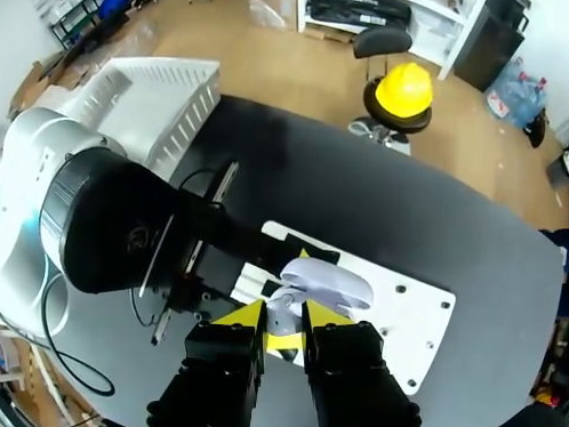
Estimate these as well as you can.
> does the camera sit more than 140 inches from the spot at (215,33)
No.
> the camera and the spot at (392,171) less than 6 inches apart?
No.
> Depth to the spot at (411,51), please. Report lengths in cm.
Depth: 131.0 centimetres.
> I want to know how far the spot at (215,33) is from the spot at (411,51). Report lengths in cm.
Estimated: 158.5 centimetres.
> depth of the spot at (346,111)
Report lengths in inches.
The camera is 50.2 inches from the spot at (346,111).
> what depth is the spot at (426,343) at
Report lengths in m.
The depth is 0.256 metres.
